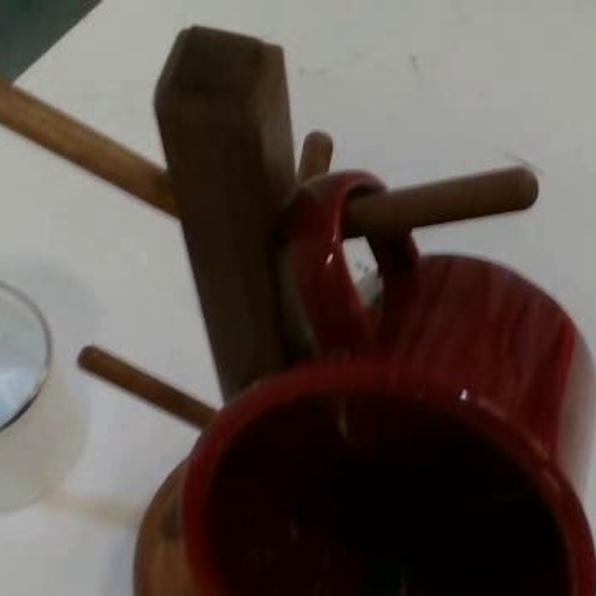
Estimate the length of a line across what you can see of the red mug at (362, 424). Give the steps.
Actual size ≈ 8.3 cm
Endpoints: (230, 402), (584, 461)
Size in the image = √((584 - 230)² + (461 - 402)²) = 359 px
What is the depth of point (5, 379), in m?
0.519
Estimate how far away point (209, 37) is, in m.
0.203
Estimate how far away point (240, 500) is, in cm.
26.2
